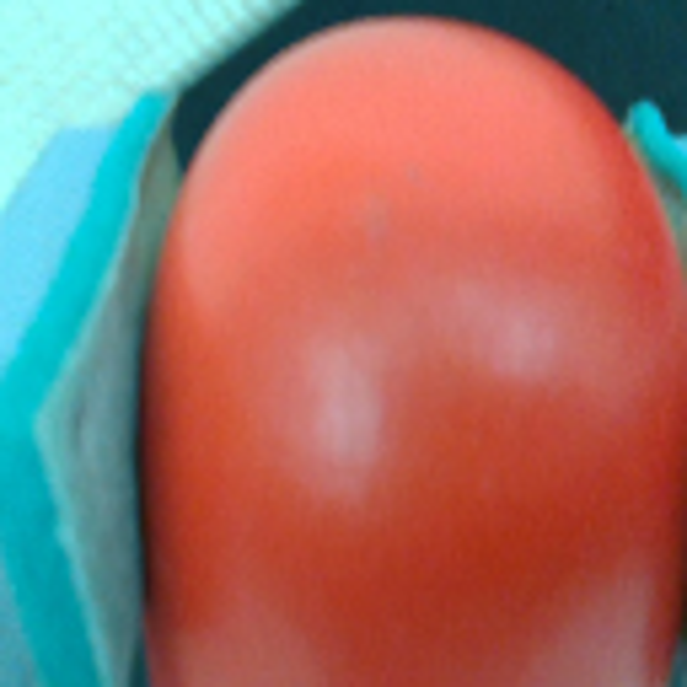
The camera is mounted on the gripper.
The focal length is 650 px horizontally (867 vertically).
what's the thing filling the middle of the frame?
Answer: a smooth, shiny red object with a rounded end, maybe a tomato
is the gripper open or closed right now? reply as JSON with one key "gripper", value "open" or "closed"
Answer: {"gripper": "open"}
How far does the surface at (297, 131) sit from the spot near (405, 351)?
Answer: 1.7 centimetres
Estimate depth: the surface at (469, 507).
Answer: 5.1 centimetres
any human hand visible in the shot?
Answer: no, none visible
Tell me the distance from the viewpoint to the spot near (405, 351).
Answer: 5.1 centimetres
